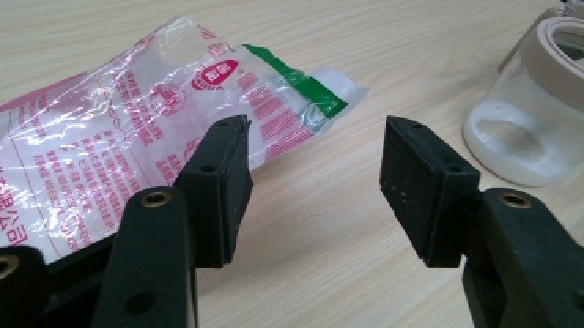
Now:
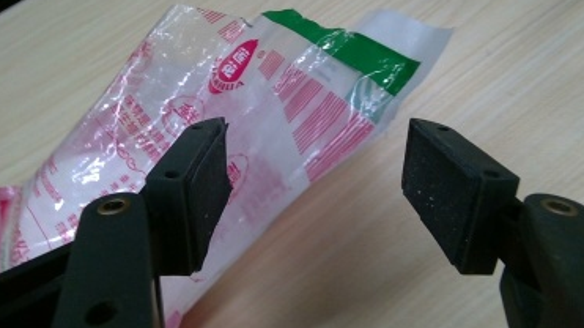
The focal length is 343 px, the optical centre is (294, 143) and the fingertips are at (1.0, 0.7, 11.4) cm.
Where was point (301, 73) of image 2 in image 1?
[269, 92]
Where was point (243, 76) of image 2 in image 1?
[223, 83]
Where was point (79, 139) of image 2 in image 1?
[76, 90]
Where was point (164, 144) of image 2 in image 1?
[146, 115]
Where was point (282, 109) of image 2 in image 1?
[252, 111]
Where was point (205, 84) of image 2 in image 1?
[189, 80]
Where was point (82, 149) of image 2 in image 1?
[77, 99]
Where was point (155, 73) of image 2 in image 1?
[152, 60]
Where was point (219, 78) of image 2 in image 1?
[202, 79]
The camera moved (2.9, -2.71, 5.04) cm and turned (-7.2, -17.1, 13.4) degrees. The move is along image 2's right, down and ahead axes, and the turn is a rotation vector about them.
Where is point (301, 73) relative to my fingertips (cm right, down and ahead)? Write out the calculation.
Same point in image 1: (269, 92)
Lens distortion: small
With the camera's turn undone = (269, 92) rotated by (7.2, 17.1, -13.4) degrees = (356, 41)
Parallax in x = 356 − 301 = 55 px
Pixels from centre = 356 − 294 = 62 px
Depth = (focal length × move right − pixels from centre × move ahead) / parallax = (343 × 2.9 − 62 × 5.04) / 55 = (994.7 − 312.48) / 55 = 682.22 / 55 = 12.4 cm
Right of the camera = (x − centre x) × depth / focal length = (301 − 294) × 12.4 / 343 = 0.3 cm
Down from the camera = (y − centre y) × depth / focal length = (73 − 143) × 12.4 / 343 = -2.5 cm
From the fingertips = (right, down, depth) − fingertips = (0.3, -2.5, 12.4) − (1.0, 0.7, 11.4) = (-0.7, -3.2, 1.0) cm
Between the fingers? no
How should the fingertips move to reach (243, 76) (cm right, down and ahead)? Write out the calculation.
Same point in image 1: (223, 83)
Lens distortion: small
With the camera's turn undone = (223, 83) rotated by (7.2, 17.1, -13.4) degrees = (308, 46)
Parallax in x = 308 − 243 = 65 px
Pixels from centre = 308 − 294 = 14 px
Depth = (focal length × move right − pixels from centre × move ahead) / parallax = (343 × 2.9 − 14 × 5.04) / 65 = (994.7 − 70.56) / 65 = 924.14 / 65 = 14.2 cm
Right of the camera = (x − centre x) × depth / focal length = (243 − 294) × 14.2 / 343 = -2.1 cm
Down from the camera = (y − centre y) × depth / focal length = (76 − 143) × 14.2 / 343 = -2.8 cm
From the fingertips = (right, down, depth) − fingertips = (-2.1, -2.8, 14.2) − (1.0, 0.7, 11.4) = (-3.1, -3.5, 2.8) cm
Between the fingers? no
